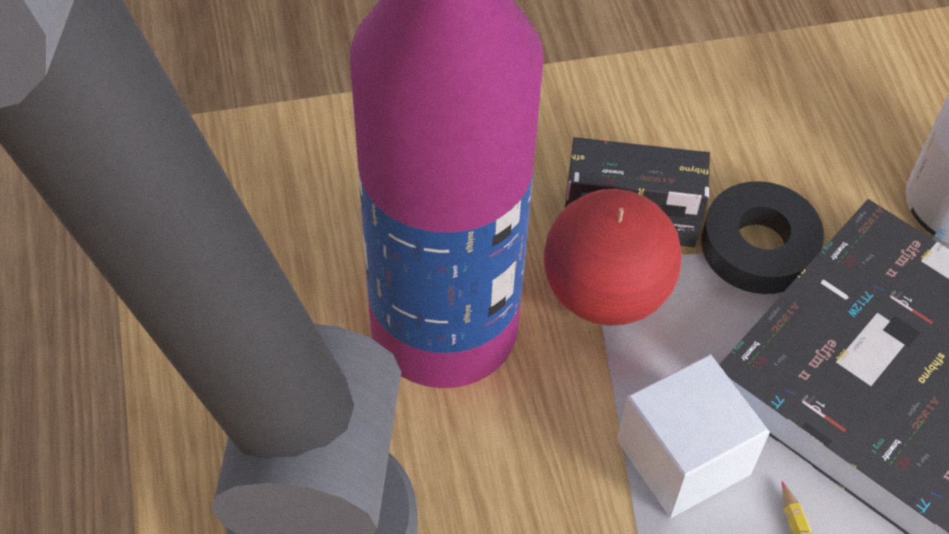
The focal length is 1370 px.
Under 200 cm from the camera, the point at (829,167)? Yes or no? yes
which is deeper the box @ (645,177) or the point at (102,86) the box @ (645,177)
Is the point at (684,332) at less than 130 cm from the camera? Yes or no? yes
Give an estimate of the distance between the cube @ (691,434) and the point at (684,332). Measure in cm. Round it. 11 cm
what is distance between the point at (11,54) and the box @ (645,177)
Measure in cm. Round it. 50 cm
